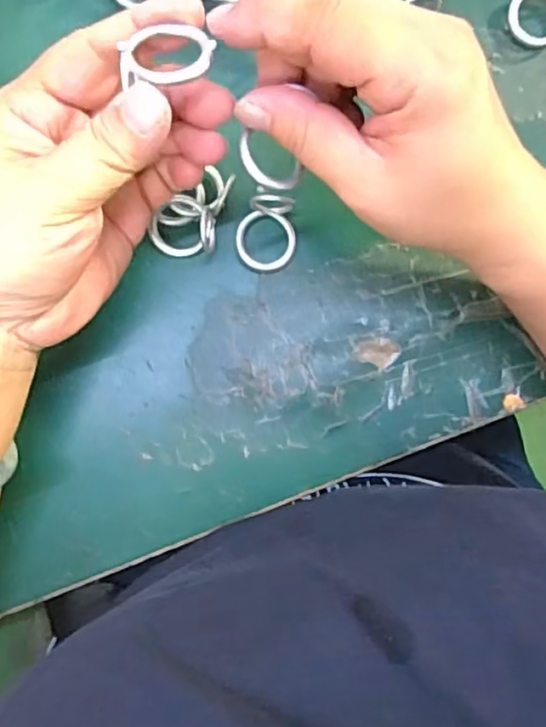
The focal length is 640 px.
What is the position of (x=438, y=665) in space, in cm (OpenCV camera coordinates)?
(4.4, 8.0, 16.9)

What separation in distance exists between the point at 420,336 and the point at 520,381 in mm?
51

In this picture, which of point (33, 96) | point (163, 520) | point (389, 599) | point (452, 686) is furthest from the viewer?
point (163, 520)

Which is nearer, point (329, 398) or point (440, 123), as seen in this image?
point (440, 123)

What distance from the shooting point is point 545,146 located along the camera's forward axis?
300mm

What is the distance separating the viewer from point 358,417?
0.958 ft

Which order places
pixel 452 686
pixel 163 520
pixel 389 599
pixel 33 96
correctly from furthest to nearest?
pixel 163 520 > pixel 33 96 > pixel 389 599 > pixel 452 686

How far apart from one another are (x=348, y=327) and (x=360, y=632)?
5.76 inches

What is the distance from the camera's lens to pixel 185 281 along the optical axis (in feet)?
0.964

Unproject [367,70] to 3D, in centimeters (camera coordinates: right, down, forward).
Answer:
(2.8, -8.7, 18.6)

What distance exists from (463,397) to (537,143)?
0.423 feet

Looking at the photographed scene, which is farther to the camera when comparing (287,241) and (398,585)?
(287,241)

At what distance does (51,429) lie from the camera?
289mm

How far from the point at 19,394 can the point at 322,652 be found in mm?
147

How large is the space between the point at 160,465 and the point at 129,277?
0.086 m

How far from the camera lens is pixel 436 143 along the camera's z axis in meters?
0.193

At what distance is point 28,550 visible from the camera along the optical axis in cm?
28.2

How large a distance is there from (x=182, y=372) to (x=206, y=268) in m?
0.049

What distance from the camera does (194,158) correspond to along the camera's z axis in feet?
0.751

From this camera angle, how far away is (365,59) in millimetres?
184

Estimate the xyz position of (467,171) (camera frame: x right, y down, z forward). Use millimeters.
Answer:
(61, -61, 196)

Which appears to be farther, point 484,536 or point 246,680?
point 484,536

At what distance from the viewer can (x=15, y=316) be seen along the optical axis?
0.218 metres
